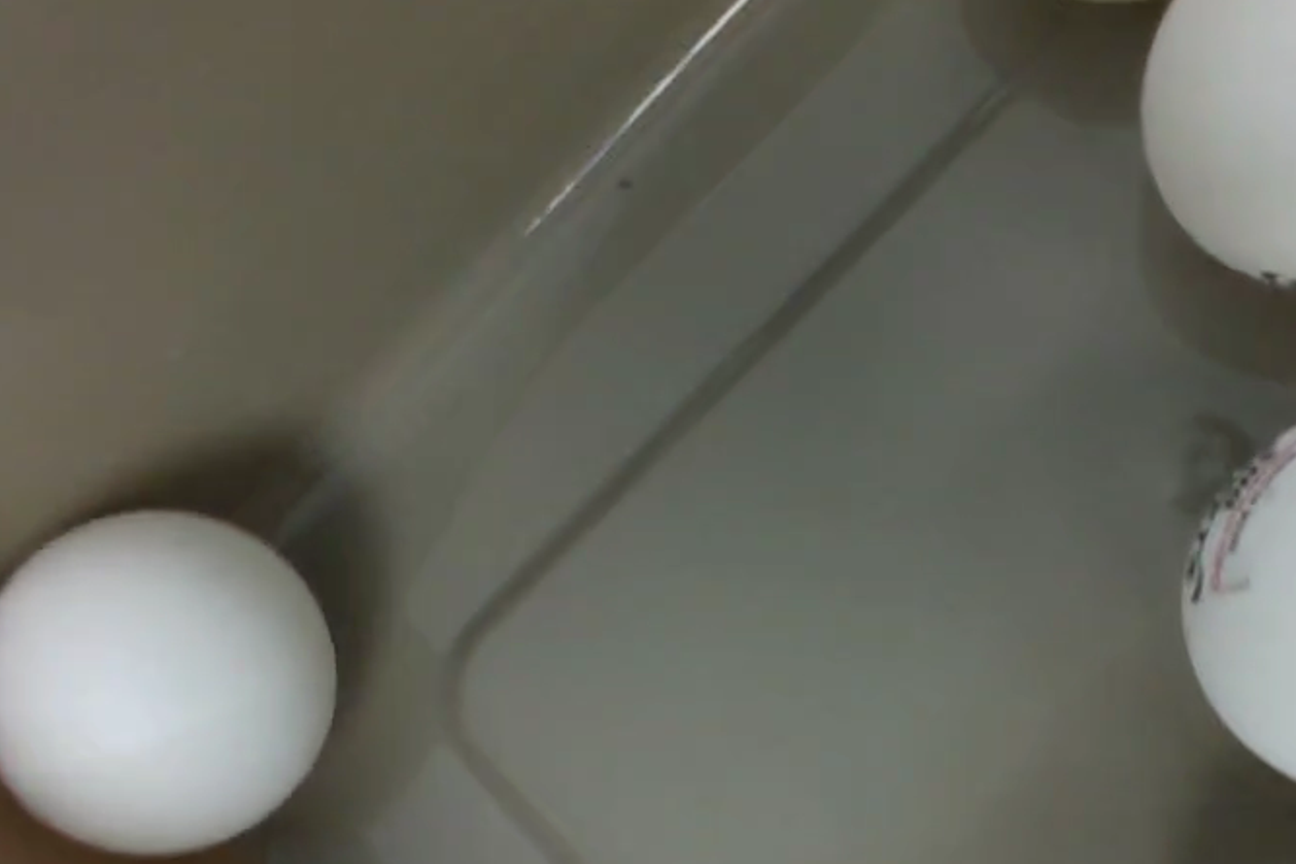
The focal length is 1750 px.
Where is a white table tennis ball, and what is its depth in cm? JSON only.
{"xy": [156, 647], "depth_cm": 18.7}
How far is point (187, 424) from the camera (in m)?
0.214
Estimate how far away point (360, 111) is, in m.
0.202
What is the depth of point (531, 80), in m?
0.217
